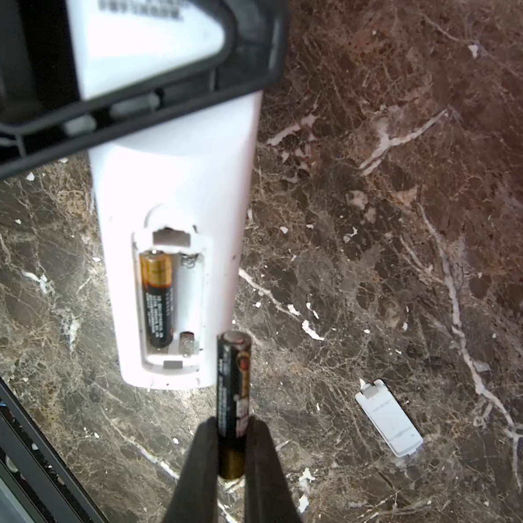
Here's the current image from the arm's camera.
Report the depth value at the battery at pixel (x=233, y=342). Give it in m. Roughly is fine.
0.09 m

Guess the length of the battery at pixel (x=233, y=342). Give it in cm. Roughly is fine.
4 cm

